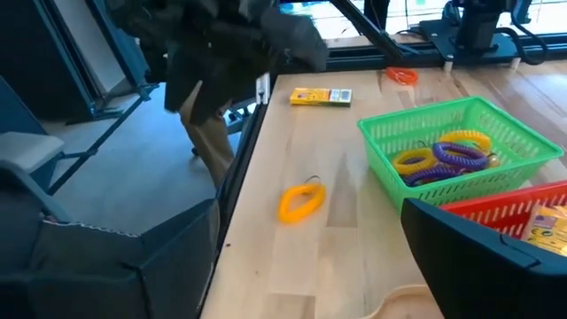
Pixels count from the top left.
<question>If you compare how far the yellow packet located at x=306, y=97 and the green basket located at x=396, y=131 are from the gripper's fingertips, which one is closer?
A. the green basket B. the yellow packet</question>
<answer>A. the green basket</answer>
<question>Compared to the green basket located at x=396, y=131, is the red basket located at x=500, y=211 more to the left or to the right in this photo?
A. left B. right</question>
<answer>B. right</answer>
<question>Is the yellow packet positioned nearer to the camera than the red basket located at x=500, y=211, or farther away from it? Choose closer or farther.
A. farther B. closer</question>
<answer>A. farther</answer>
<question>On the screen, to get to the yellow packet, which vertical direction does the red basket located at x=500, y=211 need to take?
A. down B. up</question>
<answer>B. up</answer>
